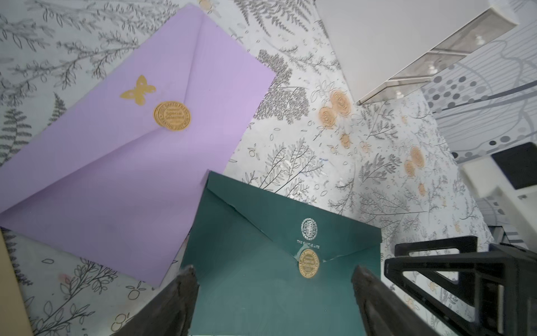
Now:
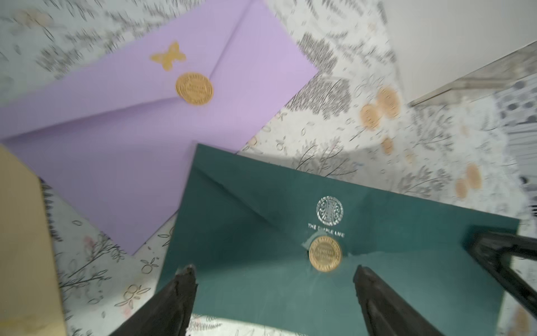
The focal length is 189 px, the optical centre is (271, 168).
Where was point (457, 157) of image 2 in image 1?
[402, 143]
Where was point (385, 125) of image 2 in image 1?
[341, 122]
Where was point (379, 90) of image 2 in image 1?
[331, 93]
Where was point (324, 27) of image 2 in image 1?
[276, 43]
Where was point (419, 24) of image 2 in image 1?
[355, 36]
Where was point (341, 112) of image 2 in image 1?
[302, 116]
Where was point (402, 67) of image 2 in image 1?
[347, 72]
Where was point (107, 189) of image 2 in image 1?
[80, 220]
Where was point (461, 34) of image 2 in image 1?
[386, 42]
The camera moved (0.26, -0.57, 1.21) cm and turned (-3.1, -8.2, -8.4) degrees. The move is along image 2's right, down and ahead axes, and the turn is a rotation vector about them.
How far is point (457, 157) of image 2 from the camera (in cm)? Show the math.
In image 1: (402, 143)
Lens distortion: small
Without the rotation = (402, 143) rotated by (3.1, 8.2, 8.4) degrees = (451, 153)
Disparity in x = 451 - 457 = -6 px, too small to triangulate
Estimated depth ≈ 26.3 cm
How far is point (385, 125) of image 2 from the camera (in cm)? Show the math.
In image 1: (341, 122)
Lens distortion: small
Without the rotation = (341, 122) rotated by (3.1, 8.2, 8.4) degrees = (382, 121)
Disparity in y = 121 - 125 = -4 px, too small to triangulate
Estimated depth ≈ 22.1 cm
